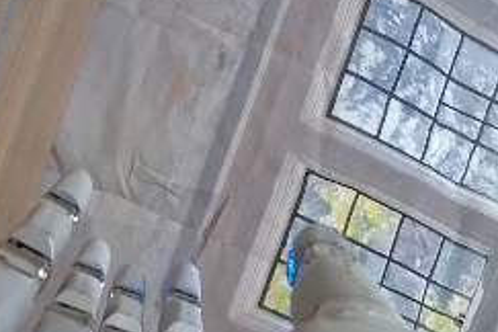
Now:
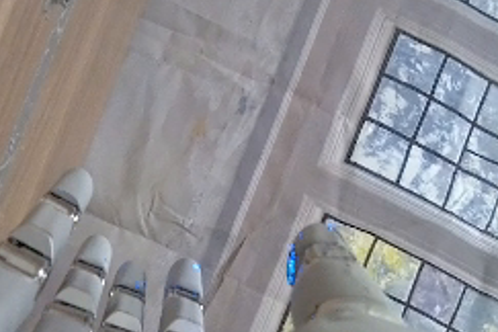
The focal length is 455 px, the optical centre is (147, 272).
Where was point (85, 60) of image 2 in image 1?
[57, 2]
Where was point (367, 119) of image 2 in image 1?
[347, 73]
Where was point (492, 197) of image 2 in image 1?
[467, 150]
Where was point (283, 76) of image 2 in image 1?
[262, 30]
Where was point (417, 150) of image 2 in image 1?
[395, 103]
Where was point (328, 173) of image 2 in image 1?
[310, 128]
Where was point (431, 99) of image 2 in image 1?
[408, 51]
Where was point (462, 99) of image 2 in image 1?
[437, 52]
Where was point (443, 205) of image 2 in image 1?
[421, 159]
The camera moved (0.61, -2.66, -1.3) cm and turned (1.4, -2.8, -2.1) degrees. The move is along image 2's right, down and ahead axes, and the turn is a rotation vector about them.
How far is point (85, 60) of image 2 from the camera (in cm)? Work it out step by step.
In image 1: (57, 2)
Lens distortion: small, but non-square pixels can throw off triangulation
Depth ≈ 38.3 cm
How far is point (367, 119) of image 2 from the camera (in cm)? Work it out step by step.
In image 1: (347, 73)
Lens distortion: small, but non-square pixels can throw off triangulation
Depth ≈ 54.8 cm
